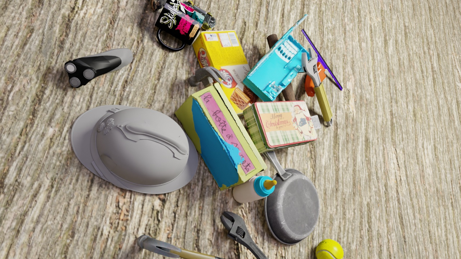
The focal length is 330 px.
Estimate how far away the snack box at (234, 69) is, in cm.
85.4
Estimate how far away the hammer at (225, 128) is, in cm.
78.9
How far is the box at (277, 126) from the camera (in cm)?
81.0
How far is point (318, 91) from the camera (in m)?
0.933
